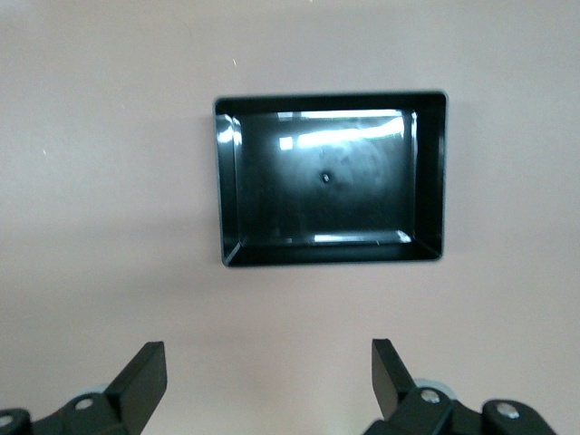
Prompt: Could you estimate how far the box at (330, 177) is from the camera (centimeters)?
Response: 58.6 cm

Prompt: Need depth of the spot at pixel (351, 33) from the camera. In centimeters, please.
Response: 55.2 cm

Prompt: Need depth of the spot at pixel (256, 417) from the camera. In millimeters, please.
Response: 660 mm

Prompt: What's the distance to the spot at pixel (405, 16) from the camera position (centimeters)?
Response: 54.6 cm

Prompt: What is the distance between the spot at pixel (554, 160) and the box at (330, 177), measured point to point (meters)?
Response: 0.371 m

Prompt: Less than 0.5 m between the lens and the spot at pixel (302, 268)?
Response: no

